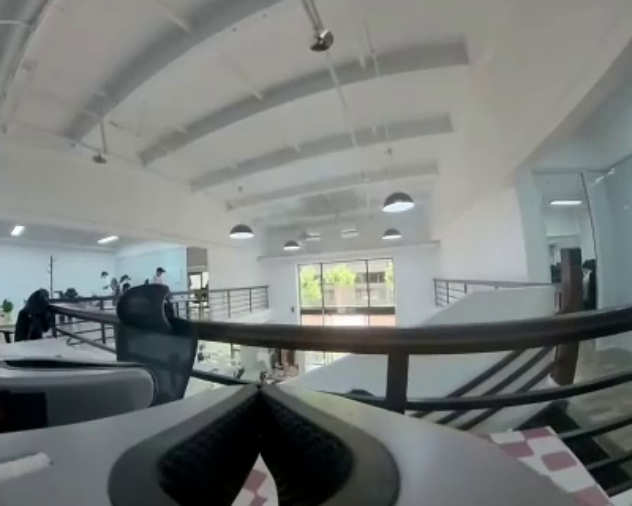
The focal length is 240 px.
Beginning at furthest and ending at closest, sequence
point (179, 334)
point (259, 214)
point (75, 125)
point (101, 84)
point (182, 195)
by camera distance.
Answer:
point (259, 214)
point (182, 195)
point (75, 125)
point (101, 84)
point (179, 334)

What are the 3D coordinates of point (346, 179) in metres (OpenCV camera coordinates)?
(0.718, -1.641, 5.357)

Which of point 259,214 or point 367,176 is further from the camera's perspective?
point 259,214

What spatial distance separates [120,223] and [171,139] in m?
1.751

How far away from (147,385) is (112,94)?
3.703 metres

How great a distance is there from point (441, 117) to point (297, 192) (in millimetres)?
3299

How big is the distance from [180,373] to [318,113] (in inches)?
154.62

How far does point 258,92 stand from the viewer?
2952mm

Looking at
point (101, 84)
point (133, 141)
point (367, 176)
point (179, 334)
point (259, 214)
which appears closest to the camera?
point (179, 334)

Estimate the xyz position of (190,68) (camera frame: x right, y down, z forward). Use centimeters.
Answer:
(-138.3, -226.6, 221.6)

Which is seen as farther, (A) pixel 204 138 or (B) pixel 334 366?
(A) pixel 204 138

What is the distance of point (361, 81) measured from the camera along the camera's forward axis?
280.9cm

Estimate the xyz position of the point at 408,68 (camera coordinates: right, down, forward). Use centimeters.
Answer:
(126.5, -230.6, 264.8)

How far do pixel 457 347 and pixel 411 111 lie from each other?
4124 mm

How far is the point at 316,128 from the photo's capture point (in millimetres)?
3948

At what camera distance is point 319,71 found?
281.9 cm

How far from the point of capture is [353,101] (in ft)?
10.915

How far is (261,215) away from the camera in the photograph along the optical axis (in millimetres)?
6122

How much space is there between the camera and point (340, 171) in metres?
5.181

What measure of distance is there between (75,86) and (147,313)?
10.838 ft

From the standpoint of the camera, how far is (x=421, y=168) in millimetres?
4999

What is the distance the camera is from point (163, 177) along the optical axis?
13.619ft

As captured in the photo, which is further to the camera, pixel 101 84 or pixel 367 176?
pixel 367 176
